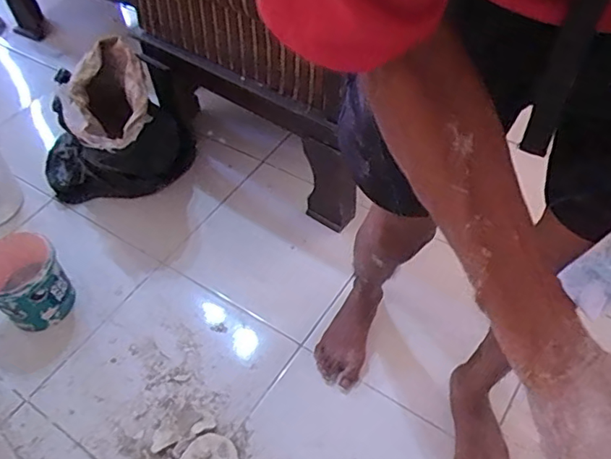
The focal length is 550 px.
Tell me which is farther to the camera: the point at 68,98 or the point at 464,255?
the point at 68,98

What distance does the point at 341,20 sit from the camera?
0.310m

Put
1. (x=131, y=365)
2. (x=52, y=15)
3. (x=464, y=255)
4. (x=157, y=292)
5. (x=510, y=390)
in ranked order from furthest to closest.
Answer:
(x=52, y=15) > (x=157, y=292) > (x=131, y=365) > (x=510, y=390) > (x=464, y=255)

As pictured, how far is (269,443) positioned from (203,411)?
14.0 cm

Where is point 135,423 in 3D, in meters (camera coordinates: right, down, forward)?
(-0.328, 0.375, 1.064)

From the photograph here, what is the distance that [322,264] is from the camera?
1287 mm

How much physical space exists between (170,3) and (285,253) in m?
0.600

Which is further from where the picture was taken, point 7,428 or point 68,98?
point 68,98

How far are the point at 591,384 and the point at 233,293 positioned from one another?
99.3 cm

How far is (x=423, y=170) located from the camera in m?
0.356

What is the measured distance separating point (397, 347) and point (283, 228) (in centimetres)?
41.4

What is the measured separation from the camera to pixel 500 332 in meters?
0.333

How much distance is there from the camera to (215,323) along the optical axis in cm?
119.7

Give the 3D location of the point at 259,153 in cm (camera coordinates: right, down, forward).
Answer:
(-13.4, -21.8, 159.4)

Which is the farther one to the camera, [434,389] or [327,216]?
[327,216]

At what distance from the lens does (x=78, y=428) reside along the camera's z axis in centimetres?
107.5

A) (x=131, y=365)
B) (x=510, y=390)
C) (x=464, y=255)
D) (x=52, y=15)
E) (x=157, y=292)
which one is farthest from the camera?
(x=52, y=15)

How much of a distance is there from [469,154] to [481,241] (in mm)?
55

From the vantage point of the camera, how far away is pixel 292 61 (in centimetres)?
108.9

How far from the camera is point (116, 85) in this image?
1255mm

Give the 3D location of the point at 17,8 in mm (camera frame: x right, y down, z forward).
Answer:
(-941, -722, 1796)

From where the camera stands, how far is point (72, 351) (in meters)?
1.190

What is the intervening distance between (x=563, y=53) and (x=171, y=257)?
1.057 m
